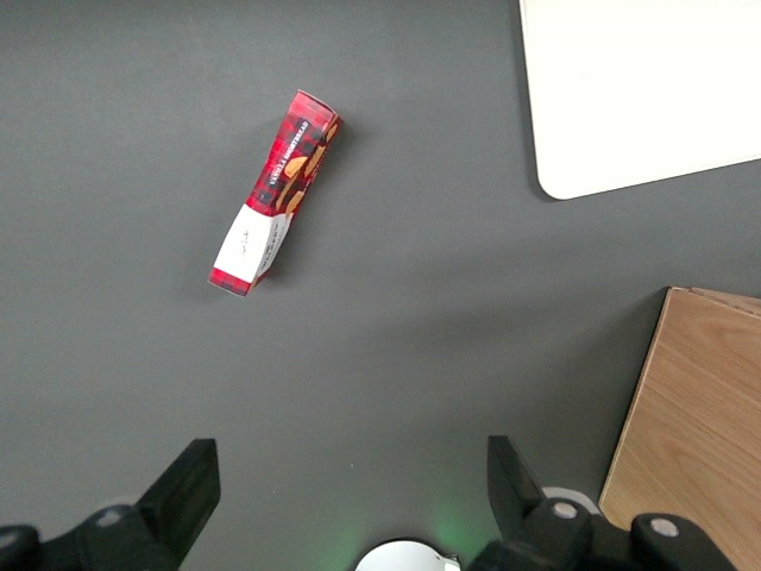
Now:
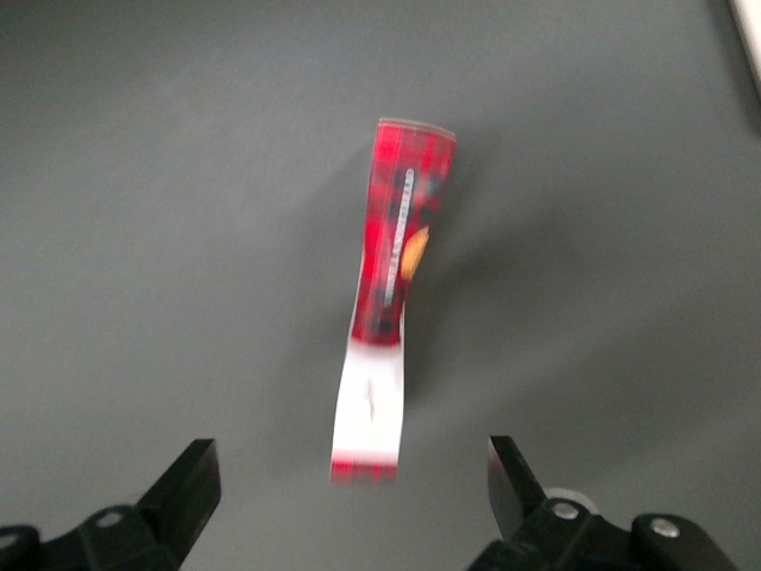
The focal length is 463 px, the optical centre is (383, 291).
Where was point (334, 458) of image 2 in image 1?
[213, 270]
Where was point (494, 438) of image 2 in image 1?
on the gripper
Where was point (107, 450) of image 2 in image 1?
[65, 239]
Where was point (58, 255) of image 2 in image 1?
[85, 99]
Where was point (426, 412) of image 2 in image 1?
[284, 289]
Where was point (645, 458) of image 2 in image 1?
[414, 372]
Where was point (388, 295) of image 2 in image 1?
[271, 182]
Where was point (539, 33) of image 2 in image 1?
[419, 83]
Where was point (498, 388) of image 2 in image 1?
[335, 290]
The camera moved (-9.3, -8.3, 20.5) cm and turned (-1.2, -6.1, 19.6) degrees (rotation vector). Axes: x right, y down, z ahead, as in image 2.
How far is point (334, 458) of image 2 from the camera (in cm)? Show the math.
In image 1: (213, 270)
Lens distortion: small
Corrected for the turn = (213, 270) rotated by (1.2, 6.1, -19.6) degrees = (267, 309)
Shift in y = 309 - 458 = -149 px
Pixels from centre = 309 - 291 = 18 px
Depth = (focal length · move down - pixels from centre · move ahead) / shift = (463 · (-8.3) - 18 · 20.5) / (-149) = (-3842.9 - 369) / (-149) = -4211.9 / (-149) = 28.3 cm
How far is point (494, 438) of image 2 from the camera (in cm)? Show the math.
In image 1: it moves with the camera, so can't triangulate
Estimated depth ≈ 14.2 cm
